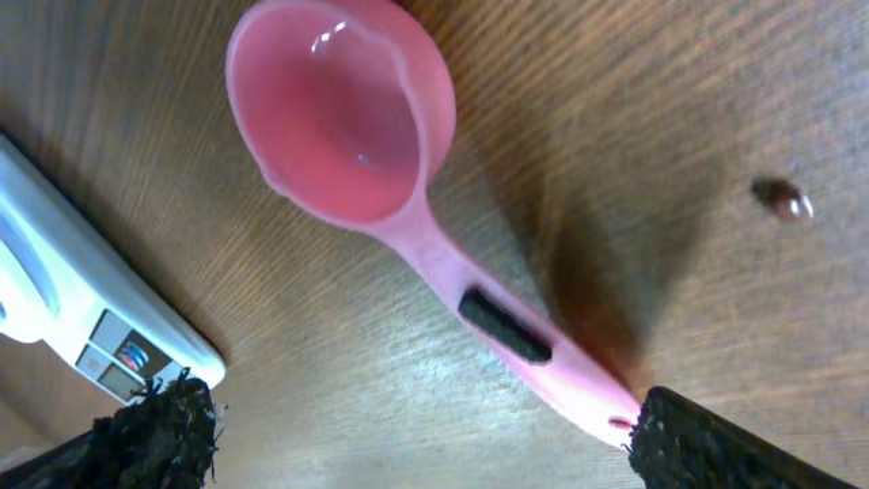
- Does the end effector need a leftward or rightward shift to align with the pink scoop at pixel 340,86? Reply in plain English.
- With the gripper as reference, the pink scoop at pixel 340,86 sits to the left.
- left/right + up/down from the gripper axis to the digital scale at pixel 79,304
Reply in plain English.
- The alignment correction needed for the digital scale at pixel 79,304 in the gripper's frame is 18.1 centimetres to the left and 5.0 centimetres down.
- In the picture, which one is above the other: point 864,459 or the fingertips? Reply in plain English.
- In the picture, the fingertips are above point 864,459.
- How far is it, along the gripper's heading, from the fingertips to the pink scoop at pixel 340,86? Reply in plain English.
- Counting only the direction the gripper points, the pink scoop at pixel 340,86 is ahead of the jaw tips by 3.2 centimetres.
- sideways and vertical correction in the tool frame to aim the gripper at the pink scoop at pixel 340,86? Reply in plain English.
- The alignment correction needed for the pink scoop at pixel 340,86 in the tool frame is 2.0 centimetres to the left and 6.2 centimetres up.
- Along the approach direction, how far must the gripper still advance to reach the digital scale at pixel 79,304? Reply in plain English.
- The gripper's remaining advance to be level with the digital scale at pixel 79,304 is 11.7 centimetres.
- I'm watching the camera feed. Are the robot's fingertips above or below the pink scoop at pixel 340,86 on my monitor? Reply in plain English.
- The robot's fingertips appear below the pink scoop at pixel 340,86 in the photo.
